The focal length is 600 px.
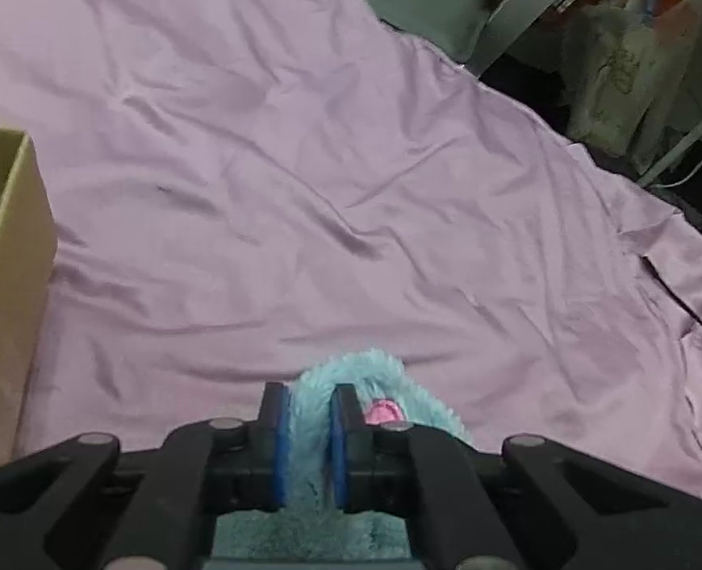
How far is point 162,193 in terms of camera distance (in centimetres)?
31.7

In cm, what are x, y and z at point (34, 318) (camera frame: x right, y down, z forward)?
(-13.3, 1.5, 22.9)

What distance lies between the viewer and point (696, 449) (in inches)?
14.78

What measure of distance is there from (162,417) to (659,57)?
2.472ft

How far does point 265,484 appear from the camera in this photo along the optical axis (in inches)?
3.79

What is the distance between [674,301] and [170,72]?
0.42 m

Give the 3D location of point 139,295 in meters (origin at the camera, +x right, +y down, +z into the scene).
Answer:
(-0.105, 0.006, 0.287)

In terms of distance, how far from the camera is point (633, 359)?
0.40 meters

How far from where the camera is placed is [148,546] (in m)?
0.06

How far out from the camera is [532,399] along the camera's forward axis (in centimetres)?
33.4

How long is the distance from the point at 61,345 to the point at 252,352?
0.307 ft

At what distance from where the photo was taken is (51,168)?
11.82 inches

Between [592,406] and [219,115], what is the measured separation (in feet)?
0.99

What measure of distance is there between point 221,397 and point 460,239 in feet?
0.62

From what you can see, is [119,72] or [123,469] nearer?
[123,469]

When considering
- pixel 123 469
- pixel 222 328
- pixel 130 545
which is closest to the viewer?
pixel 130 545

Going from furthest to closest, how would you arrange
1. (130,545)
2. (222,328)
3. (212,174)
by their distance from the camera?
(212,174), (222,328), (130,545)

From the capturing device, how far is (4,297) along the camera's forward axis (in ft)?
0.62

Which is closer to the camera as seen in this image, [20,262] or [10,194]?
[10,194]

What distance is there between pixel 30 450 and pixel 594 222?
414mm

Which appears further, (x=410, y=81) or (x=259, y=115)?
(x=410, y=81)

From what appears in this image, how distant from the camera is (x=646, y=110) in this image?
29.31 inches

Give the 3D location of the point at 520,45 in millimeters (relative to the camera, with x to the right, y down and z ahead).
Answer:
(281, -384, 892)
